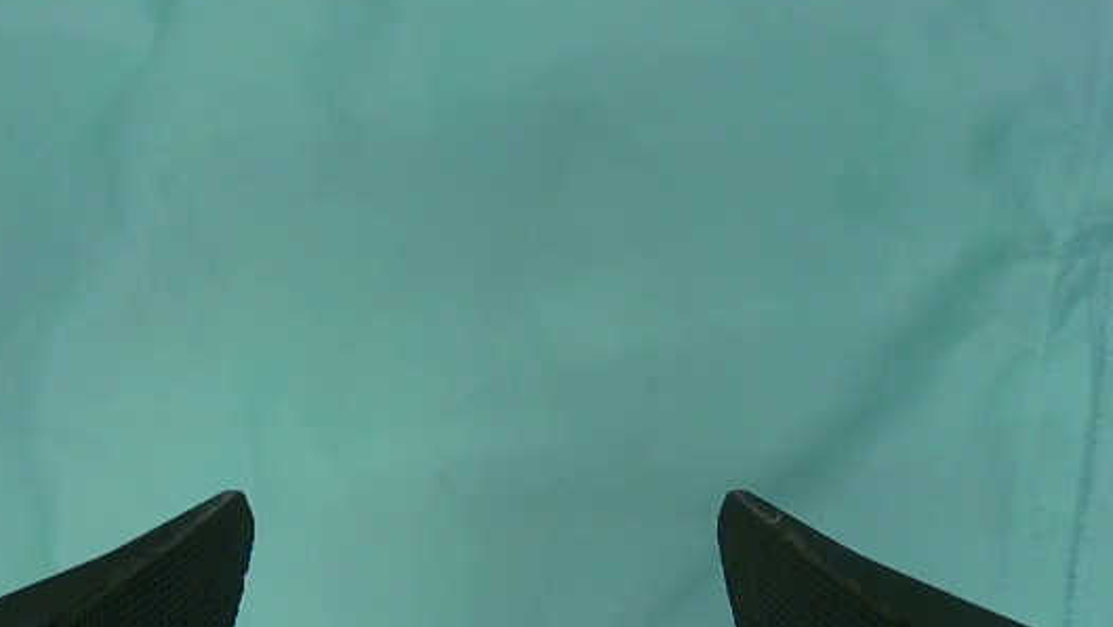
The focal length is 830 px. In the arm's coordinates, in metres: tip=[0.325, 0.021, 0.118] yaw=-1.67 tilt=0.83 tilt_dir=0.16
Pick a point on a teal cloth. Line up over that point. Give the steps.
Teal cloth: pixel (478, 226)
Spot straight below the gripper: (583, 440)
Error right in the picture ≈ -0.034 m
Error up in the picture ≈ 0.065 m
Picture right, in the arm's axes = (cos(yaw), sin(yaw)) = (cos(-1.67), sin(-1.67)) = (-0.099, -0.995)
Picture up, in the arm's axes = (-sin(yaw), cos(yaw)) = (0.995, -0.099)
Move = error right · picture right + error up · picture up = -0.034 · (-0.099, -0.995) + 0.065 · (0.995, -0.099) = (0.068, 0.027) m
Goal = tip + move = (0.325, 0.021) + (0.068, 0.027) = (0.393, 0.048) m
Distance to move = √(0.068² + 0.027²) = 0.073 m
Lined up before moving (within 0.02 m)? 0.073 ≥ 0.02, so no
